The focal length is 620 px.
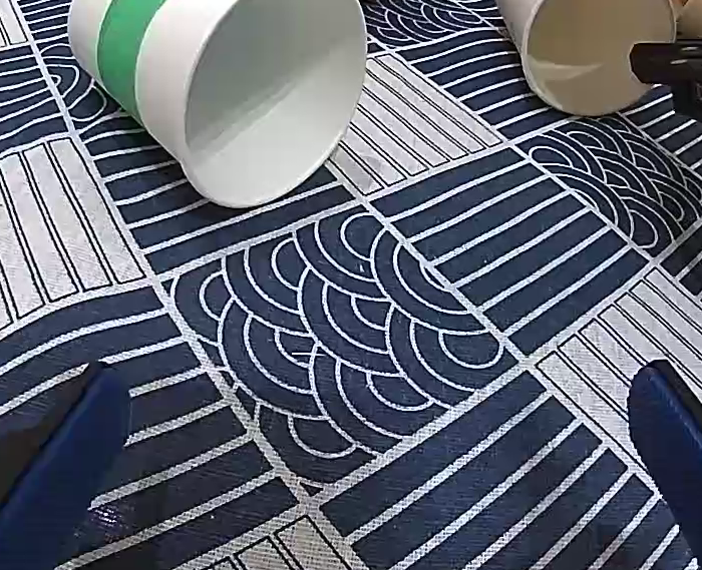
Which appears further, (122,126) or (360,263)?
(122,126)

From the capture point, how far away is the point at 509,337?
0.178 m

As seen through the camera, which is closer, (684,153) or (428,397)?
(428,397)

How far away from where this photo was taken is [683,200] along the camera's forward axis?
23.5 centimetres

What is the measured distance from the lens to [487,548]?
0.135 m

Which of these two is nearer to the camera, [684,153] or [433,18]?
[684,153]

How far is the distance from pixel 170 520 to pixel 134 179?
0.113 m

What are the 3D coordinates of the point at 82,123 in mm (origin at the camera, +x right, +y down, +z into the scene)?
(-100, -57, 207)

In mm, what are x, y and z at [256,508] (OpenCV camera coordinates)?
(-22, 52, 135)

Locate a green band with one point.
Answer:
(141, 22)

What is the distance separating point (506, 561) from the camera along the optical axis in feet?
0.438

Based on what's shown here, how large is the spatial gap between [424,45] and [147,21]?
6.39 inches

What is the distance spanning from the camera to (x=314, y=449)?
0.483ft

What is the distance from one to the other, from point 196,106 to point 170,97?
0.073 metres

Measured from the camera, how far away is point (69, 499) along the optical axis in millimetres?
89

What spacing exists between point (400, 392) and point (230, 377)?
0.145ft

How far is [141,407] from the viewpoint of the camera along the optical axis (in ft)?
0.476

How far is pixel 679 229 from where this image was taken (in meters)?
0.222
